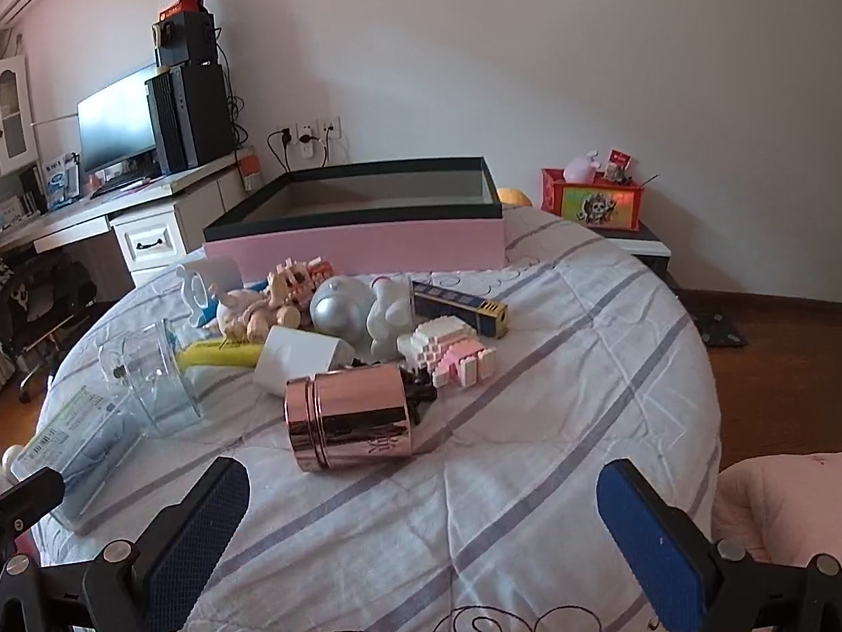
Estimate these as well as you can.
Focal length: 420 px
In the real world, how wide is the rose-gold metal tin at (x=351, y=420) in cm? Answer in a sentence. That'd be about 5.1cm.
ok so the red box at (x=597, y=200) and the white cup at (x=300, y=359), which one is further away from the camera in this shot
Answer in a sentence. That's the red box.
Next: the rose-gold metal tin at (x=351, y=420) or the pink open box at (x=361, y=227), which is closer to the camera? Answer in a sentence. The rose-gold metal tin is nearer.
